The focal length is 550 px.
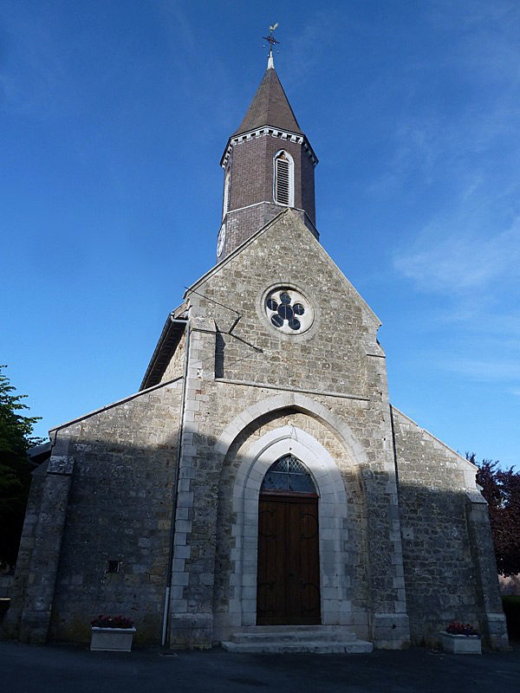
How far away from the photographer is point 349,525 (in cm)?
1270

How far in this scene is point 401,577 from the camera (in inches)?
486

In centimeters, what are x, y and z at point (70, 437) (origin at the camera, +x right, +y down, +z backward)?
(-398, 192, -1150)

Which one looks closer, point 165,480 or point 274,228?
point 165,480

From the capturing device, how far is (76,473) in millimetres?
11273

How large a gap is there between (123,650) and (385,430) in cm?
762

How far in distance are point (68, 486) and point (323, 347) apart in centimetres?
693

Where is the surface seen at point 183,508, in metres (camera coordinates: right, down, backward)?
(-1.58, 3.34, -11.25)

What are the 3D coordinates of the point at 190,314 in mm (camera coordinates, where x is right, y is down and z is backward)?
(-1672, -758, -13102)

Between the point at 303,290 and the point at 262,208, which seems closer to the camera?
the point at 303,290

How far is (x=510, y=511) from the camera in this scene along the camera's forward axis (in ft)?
64.4

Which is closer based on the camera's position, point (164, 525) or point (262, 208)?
point (164, 525)

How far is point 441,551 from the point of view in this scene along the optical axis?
13.2 m

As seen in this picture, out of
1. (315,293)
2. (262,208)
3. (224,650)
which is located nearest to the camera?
(224,650)

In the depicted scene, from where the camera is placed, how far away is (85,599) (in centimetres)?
1052

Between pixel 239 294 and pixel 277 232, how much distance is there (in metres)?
2.44

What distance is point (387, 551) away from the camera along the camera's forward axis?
40.9 feet

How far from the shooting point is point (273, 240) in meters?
14.9

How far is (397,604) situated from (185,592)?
4787mm

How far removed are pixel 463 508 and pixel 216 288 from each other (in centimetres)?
835

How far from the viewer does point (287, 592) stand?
11891 millimetres

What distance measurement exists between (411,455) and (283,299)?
5207mm

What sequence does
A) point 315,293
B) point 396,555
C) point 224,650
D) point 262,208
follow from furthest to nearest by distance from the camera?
point 262,208 → point 315,293 → point 396,555 → point 224,650
